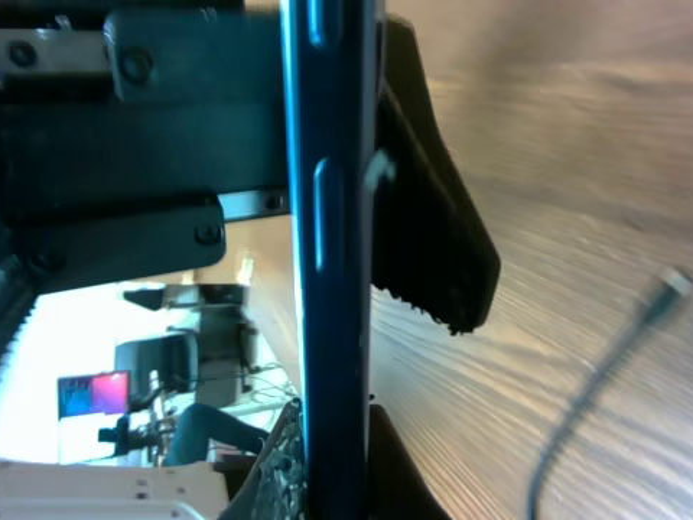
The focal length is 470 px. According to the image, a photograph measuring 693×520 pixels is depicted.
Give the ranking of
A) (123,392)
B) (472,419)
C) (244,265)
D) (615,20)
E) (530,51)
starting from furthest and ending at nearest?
(123,392) > (244,265) > (472,419) > (530,51) > (615,20)

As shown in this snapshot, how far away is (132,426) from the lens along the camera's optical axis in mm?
2170

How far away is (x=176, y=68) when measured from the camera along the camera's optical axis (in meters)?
0.10

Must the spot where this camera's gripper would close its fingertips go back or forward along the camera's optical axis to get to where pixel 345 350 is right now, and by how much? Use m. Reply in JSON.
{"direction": "back", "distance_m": 0.032}

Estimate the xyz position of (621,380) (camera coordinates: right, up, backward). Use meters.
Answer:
(0.144, -0.063, -0.242)

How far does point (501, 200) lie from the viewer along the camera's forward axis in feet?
1.05

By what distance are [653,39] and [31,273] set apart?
0.914 feet

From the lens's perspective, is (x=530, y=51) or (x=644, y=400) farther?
(x=530, y=51)

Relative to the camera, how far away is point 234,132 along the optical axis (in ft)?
0.40

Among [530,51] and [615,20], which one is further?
[530,51]

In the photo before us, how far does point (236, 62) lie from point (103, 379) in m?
2.74

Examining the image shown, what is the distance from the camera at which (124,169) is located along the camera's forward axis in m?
0.11

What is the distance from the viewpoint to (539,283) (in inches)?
11.42

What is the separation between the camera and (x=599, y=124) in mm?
253

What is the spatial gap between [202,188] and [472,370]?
0.903ft

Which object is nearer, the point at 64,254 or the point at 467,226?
the point at 467,226

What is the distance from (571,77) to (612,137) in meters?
0.05

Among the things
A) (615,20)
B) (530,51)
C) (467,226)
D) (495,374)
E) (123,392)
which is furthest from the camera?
(123,392)

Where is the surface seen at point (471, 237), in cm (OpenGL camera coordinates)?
(2.4, 0.4, -9.0)

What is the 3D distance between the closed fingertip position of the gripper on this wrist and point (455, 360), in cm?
28.2

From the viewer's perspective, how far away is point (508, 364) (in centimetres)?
31.2

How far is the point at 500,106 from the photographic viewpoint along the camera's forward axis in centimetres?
32.0

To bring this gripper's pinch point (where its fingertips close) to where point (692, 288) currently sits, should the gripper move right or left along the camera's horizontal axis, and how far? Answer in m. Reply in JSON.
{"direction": "right", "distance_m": 0.158}

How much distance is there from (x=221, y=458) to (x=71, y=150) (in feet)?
1.15

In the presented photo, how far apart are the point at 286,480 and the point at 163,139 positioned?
8.6cm

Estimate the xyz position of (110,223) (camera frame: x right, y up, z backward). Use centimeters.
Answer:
(-5.8, 0.9, -11.6)

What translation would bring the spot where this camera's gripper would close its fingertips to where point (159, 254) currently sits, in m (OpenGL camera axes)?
(-0.051, 0.036, -0.031)
